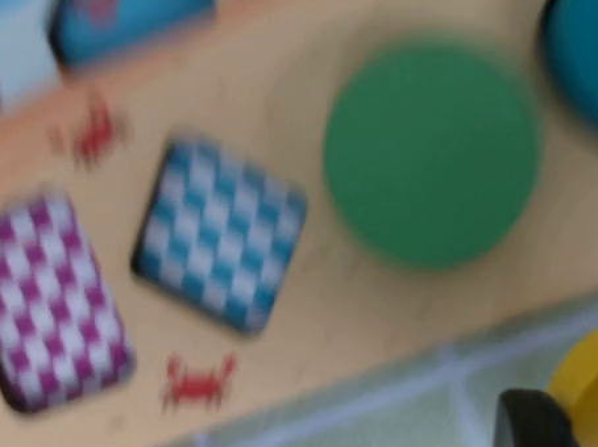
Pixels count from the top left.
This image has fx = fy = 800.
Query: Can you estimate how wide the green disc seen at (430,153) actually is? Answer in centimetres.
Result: 3.3
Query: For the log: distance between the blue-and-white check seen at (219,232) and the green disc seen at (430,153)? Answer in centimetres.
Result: 3.7
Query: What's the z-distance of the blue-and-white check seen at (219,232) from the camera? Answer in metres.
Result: 0.133
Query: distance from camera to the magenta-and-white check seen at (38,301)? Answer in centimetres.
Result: 13.6
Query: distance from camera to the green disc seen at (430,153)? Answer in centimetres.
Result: 12.2
